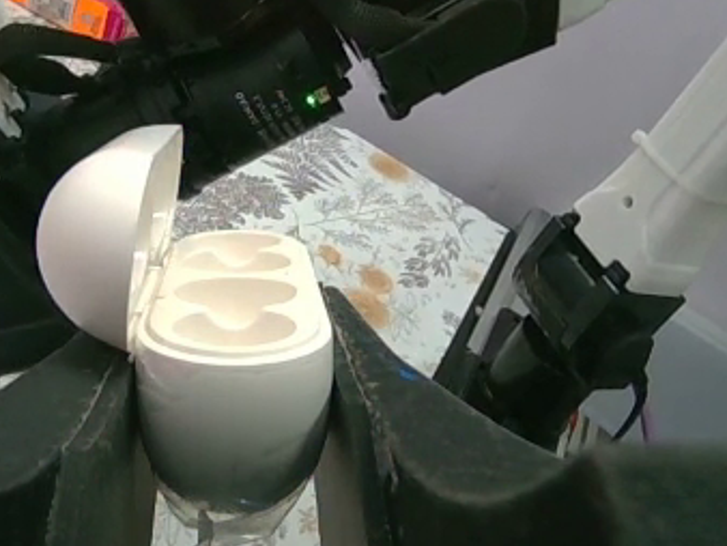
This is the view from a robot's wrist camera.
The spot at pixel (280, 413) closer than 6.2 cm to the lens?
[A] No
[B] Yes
[A] No

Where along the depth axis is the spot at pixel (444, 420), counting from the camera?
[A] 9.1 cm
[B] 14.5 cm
[A] 9.1 cm

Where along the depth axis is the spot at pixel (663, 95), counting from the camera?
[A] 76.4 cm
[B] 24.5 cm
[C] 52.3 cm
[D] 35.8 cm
[A] 76.4 cm

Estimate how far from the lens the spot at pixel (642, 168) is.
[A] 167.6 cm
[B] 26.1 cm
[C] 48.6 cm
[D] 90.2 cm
[C] 48.6 cm

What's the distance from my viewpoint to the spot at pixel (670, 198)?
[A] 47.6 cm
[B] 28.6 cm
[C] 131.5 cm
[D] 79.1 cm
[A] 47.6 cm

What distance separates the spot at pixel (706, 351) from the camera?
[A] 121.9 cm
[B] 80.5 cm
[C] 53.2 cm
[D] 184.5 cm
[B] 80.5 cm

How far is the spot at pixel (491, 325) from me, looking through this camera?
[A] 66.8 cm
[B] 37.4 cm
[A] 66.8 cm

